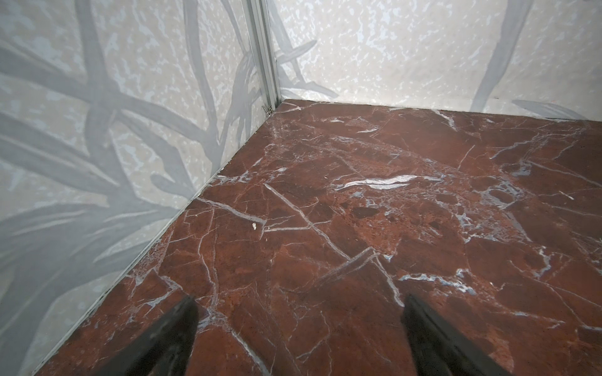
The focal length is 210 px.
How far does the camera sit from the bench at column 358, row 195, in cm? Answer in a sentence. The camera is separated from the bench at column 358, row 195 by 24.7 centimeters.
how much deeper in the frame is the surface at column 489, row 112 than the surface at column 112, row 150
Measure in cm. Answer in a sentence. Seen from the camera, the surface at column 489, row 112 lies further off than the surface at column 112, row 150 by about 12.1 centimeters.
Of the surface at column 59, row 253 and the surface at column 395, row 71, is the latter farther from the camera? Yes
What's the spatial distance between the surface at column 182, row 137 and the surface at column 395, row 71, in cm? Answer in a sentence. As the crow flies, the surface at column 182, row 137 to the surface at column 395, row 71 is 37.3 centimeters.
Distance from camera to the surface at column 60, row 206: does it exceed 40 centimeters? No
